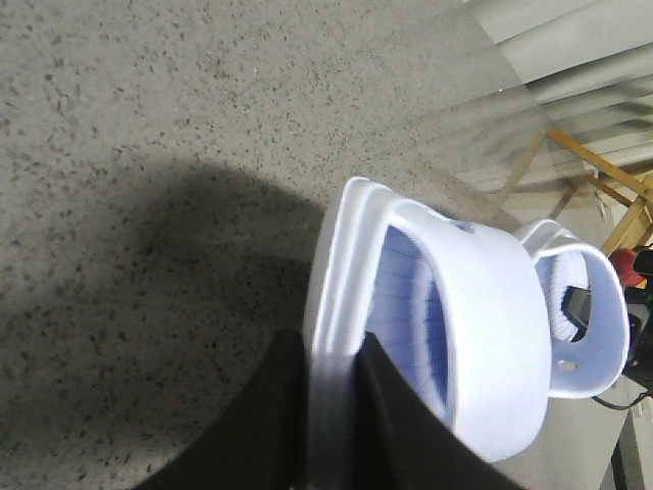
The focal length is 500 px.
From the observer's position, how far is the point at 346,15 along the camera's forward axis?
1.083ft

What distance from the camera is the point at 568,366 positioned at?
33.1cm

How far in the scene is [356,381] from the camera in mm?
98

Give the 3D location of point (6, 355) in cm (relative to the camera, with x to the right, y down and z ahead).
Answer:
(-8.3, 3.4, 13.2)

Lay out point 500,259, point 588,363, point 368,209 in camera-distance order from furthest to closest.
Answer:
point 588,363
point 500,259
point 368,209

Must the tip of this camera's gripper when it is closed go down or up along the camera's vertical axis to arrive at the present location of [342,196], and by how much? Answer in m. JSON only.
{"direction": "up", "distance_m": 0.040}

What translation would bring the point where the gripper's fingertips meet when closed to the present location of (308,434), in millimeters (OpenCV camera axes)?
(-3, 6, -22)

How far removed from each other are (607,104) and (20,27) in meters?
1.003

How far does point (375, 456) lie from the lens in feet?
0.262

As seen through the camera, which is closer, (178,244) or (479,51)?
(178,244)

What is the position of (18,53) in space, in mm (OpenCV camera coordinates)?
(-90, -50, 148)

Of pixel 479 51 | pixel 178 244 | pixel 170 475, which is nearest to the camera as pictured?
pixel 170 475

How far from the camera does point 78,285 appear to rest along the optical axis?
0.151 metres

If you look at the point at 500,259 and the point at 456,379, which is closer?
the point at 456,379

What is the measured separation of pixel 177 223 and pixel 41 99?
58mm

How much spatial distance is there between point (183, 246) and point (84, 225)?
0.038 metres

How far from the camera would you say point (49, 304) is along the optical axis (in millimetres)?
143

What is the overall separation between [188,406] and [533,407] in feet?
0.371

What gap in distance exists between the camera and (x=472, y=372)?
0.443 ft

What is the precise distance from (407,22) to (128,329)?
35.7cm

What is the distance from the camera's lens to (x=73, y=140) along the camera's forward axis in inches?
6.20

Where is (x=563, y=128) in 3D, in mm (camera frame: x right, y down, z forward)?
(477, -195, 1022)

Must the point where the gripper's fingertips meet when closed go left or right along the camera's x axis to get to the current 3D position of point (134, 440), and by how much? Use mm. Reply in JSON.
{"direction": "left", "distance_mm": 59}

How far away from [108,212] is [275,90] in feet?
0.384

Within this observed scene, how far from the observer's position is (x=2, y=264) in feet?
0.442

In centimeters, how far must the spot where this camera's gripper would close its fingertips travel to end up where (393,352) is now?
6.4

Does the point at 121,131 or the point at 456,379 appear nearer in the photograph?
the point at 456,379
